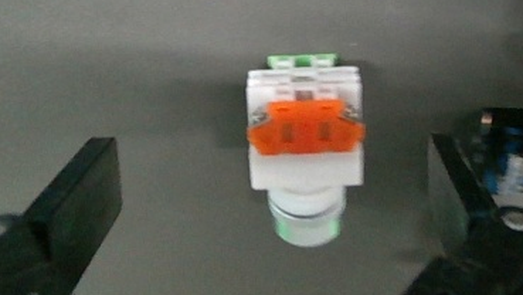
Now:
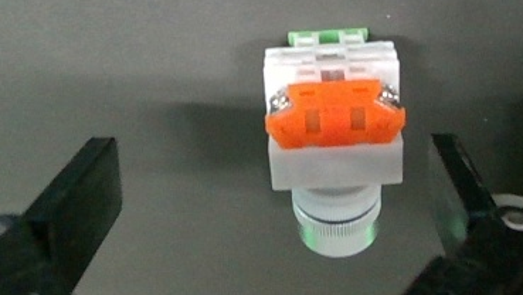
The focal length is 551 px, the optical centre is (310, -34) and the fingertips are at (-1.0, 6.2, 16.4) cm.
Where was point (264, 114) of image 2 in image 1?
[246, 124]
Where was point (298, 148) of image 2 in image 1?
[274, 154]
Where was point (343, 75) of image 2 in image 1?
[313, 95]
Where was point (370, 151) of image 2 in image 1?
[334, 158]
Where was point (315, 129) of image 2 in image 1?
[289, 140]
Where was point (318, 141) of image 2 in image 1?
[291, 149]
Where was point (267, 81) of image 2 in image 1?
[249, 99]
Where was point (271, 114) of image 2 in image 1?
[252, 126]
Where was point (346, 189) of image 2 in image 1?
[314, 189]
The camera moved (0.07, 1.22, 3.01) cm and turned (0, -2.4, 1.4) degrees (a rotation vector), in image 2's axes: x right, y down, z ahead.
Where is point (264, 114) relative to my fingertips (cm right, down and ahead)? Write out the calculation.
In image 1: (246, 124)
Lens distortion: small
With the camera's turn undone = (246, 124) rotated by (0, 2.4, -1.4) degrees = (273, 125)
Parallax in y = 125 − 114 = 11 px
Pixels from centre = 125 − (-34) = 159 px
Depth = (focal length × move down − pixels from centre × move ahead) / parallax = (551 × 1.22 − 159 × 3.01) / 11 = (672.22 − 478.59) / 11 = 193.63 / 11 = 17.6 cm
Right of the camera = (x − centre x) × depth / focal length = (264 − 310) × 17.6 / 551 = -1.5 cm
Down from the camera = (y − centre y) × depth / focal length = (114 − (-34)) × 17.6 / 551 = 4.7 cm
Offset = (right, down, depth) − fingertips = (-1.5, 4.7, 17.6) − (-1.0, 6.2, 16.4) = (-0.5, -1.5, 1.2) cm
Would the fingertips close on that exact spot? maybe
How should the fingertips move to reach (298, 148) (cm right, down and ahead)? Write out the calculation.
In image 1: (274, 154)
Lens distortion: small
With the camera's turn undone = (274, 154) rotated by (0, 2.4, -1.4) degrees = (302, 154)
Parallax in y = 154 − 148 = 6 px, too small to triangulate
Estimated depth ≈ 14.8 cm
Right of the camera = (x − centre x) × depth / focal length = (298 − 310) × 14.8 / 551 = -0.3 cm
Down from the camera = (y − centre y) × depth / focal length = (148 − (-34)) × 14.8 / 551 = 4.9 cm
Offset = (right, down, depth) − fingertips = (-0.3, 4.9, 14.8) − (-1.0, 6.2, 16.4) = (0.7, -1.3, -1.6) cm
Would the fingertips close on that exact spot? maybe
